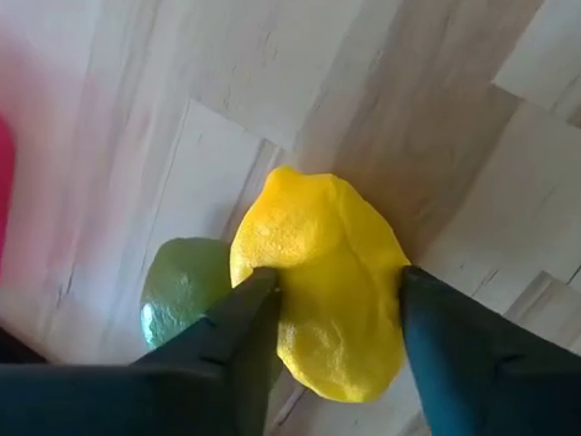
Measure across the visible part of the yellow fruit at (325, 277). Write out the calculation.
Real span ≈ 5.9 cm
Edges: (264, 185), (392, 379)
Span in the image = √((392 − 264)² + (379 − 185)²) = 232 px
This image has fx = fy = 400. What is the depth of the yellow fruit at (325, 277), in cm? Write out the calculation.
Distance = focal length × real span ÷ span in the image = 400 × 5.9 ÷ 232 = 10.2 cm
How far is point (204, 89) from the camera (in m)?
0.13
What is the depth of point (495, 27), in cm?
10.0
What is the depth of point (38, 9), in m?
0.14
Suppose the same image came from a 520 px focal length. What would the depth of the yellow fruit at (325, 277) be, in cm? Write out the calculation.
Distance = focal length × real span ÷ span in the image = 520 × 5.9 ÷ 232 = 13.2 cm
